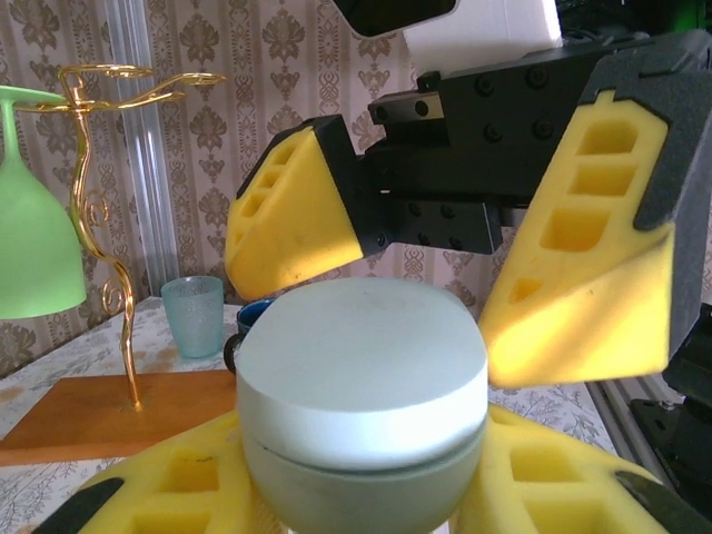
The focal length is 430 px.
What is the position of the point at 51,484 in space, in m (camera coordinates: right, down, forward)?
(-0.272, 0.192, 0.379)

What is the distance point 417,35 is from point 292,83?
581 millimetres

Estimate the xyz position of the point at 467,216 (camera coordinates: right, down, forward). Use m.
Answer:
(0.040, -0.019, 0.162)

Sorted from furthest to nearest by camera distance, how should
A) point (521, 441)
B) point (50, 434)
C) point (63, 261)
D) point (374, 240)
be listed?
point (50, 434) > point (63, 261) > point (374, 240) > point (521, 441)

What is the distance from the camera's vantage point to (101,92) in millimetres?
671

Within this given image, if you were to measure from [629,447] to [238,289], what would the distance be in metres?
0.452

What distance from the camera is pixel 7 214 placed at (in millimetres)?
319

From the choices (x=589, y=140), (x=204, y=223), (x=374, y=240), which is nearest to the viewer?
(x=589, y=140)

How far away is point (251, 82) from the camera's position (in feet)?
2.249

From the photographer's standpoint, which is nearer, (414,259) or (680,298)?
(680,298)

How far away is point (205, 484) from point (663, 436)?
50.2 cm

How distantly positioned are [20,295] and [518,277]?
0.378m

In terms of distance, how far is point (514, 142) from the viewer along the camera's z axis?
5.38 inches

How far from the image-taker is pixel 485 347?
0.260 feet

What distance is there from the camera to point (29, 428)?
42.1cm

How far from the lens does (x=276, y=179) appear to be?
0.524 feet

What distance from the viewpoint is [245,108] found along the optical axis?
0.701 m

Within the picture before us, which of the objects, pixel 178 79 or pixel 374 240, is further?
pixel 178 79

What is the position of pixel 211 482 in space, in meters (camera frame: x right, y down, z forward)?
(-0.023, 0.033, 0.066)

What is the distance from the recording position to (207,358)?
0.578 m

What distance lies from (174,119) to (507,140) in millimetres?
732

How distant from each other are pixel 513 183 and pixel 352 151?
0.064 metres

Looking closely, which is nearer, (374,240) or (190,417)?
(374,240)
